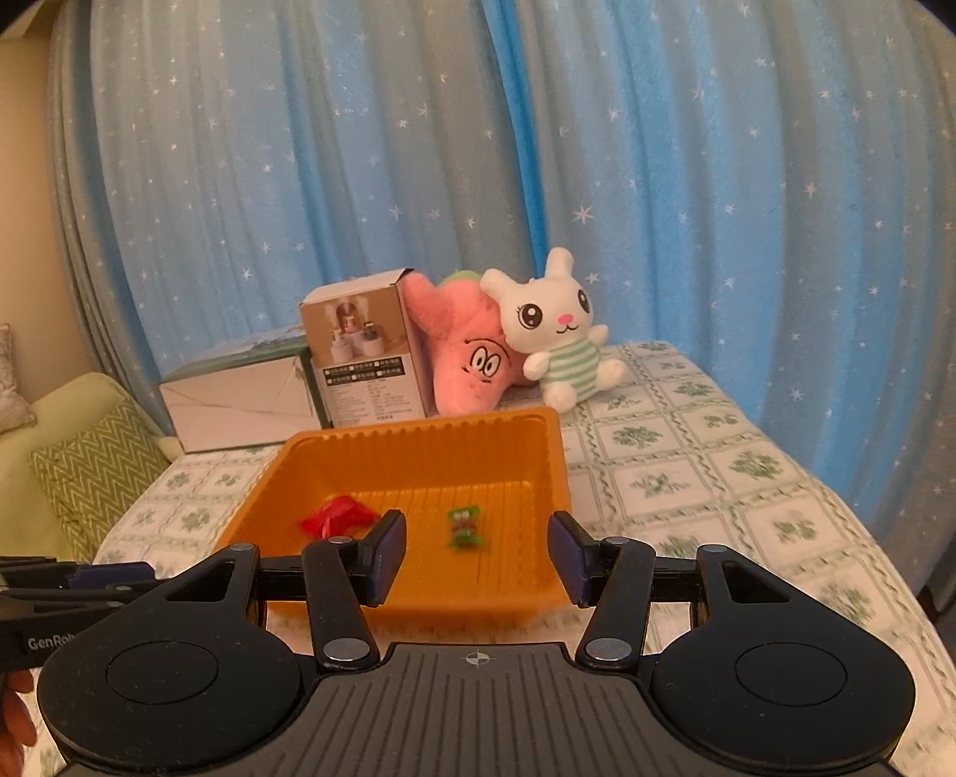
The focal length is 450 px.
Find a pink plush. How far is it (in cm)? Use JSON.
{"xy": [472, 360], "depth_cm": 55.1}
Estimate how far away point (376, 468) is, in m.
0.438
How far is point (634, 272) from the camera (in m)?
0.662
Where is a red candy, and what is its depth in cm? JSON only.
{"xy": [340, 513], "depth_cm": 38.0}
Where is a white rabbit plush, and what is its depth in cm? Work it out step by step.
Position in the image: (545, 314)
Opposite edges: (530, 281), (587, 397)
Size in the image = √((587 - 530)² + (397 - 281)²) = 129 px
Physical size ≈ 15.6 cm
Distance from the camera = focal length · physical size / size in the image = 450 · 15.6 / 129 = 54.4 cm
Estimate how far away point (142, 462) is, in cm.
102.9
